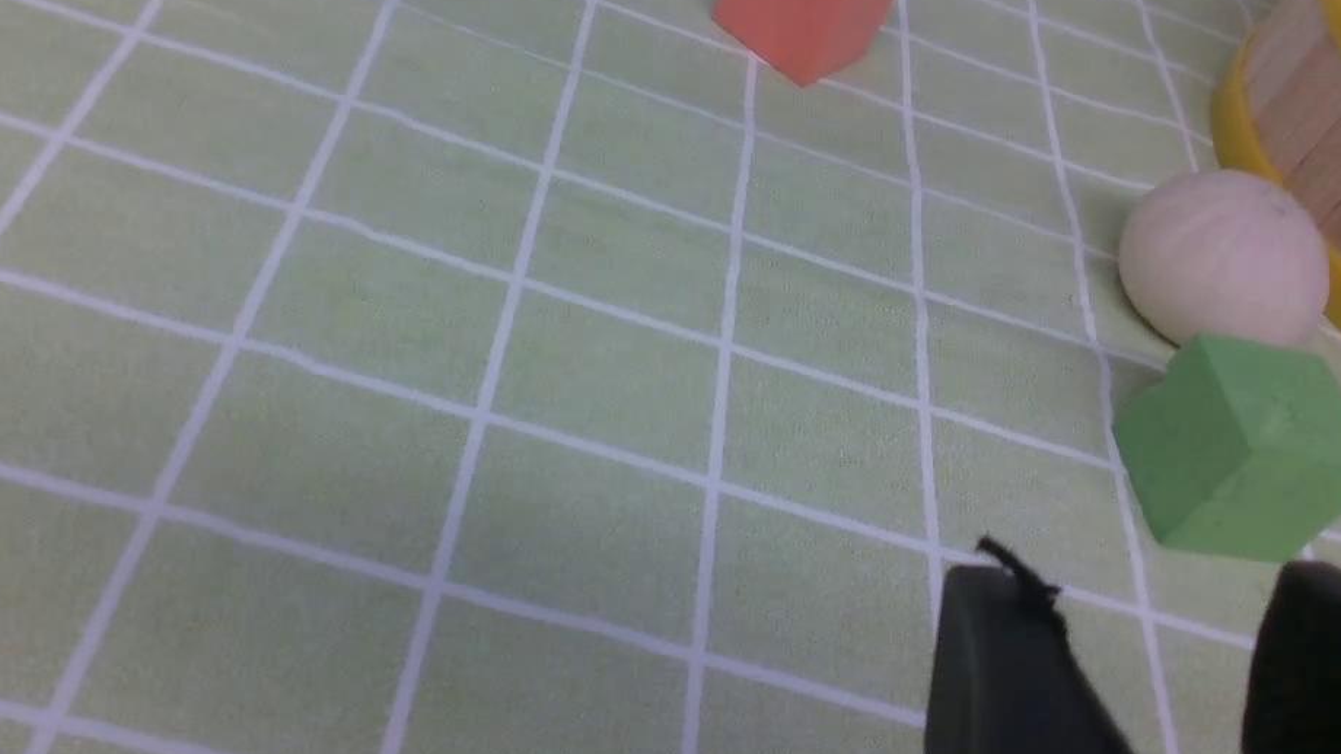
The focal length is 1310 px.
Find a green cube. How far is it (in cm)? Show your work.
Location: (1248, 452)
Endpoints: (1148, 527), (1331, 373)
Size in pixels = √((1331 − 1148)² + (527 − 373)²) = 239 px
Actual size ≈ 5.2 cm
Depth = focal length × actual size ÷ size in pixels = 1310 × 5.2 ÷ 239 = 28.5 cm
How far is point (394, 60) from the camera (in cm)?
31.7
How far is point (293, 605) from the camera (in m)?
0.215
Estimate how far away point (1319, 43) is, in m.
0.382
